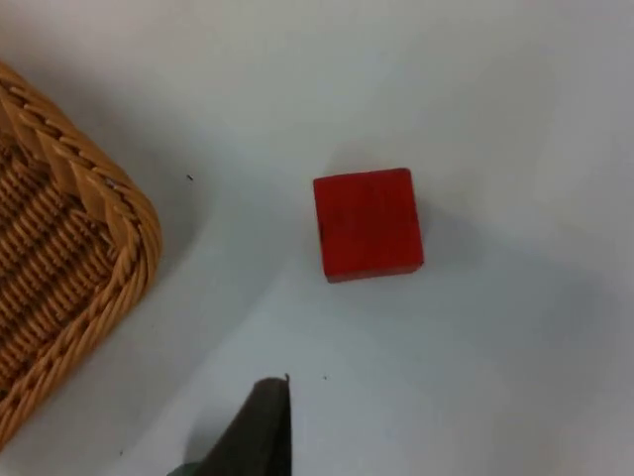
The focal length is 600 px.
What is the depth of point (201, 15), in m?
0.37
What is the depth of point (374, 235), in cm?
29.2
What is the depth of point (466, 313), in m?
0.33
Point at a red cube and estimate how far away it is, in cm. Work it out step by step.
Position in the image: (367, 210)
Edge pixels: (319, 230), (417, 218)
Size in the image = sqrt((417 - 319)^2 + (230 - 218)^2) = 99 px
Real size: about 4.8 cm
Depth = focal length * real size / size in the image = 600 * 4.8 / 99 = 29.1 cm
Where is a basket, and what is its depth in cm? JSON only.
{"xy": [80, 230], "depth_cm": 33.8}
